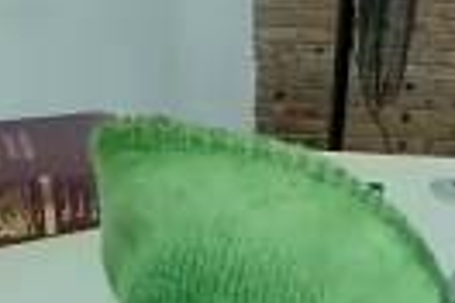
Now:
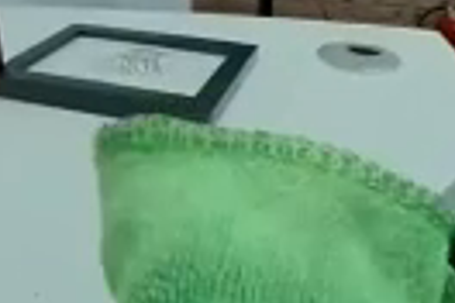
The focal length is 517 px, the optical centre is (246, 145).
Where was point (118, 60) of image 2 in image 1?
hidden
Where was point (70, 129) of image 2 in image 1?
hidden
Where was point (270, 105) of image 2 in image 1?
hidden
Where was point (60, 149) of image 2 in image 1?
hidden
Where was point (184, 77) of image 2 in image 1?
hidden
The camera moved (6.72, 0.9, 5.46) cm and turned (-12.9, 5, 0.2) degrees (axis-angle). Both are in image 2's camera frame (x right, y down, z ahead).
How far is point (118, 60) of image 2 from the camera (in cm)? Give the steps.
Same point in image 1: hidden, so can't triangulate
Depth ≈ 34.2 cm
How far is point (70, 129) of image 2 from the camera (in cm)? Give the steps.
Same point in image 1: hidden, so can't triangulate
Depth ≈ 27.7 cm
